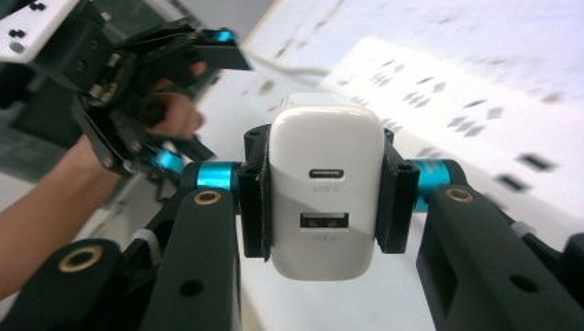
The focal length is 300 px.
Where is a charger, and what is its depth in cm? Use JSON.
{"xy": [325, 146], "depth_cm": 9.0}
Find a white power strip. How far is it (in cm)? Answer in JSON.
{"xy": [456, 117], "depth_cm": 17.8}
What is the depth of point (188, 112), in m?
0.27
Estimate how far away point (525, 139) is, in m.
0.15
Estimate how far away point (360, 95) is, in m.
0.24
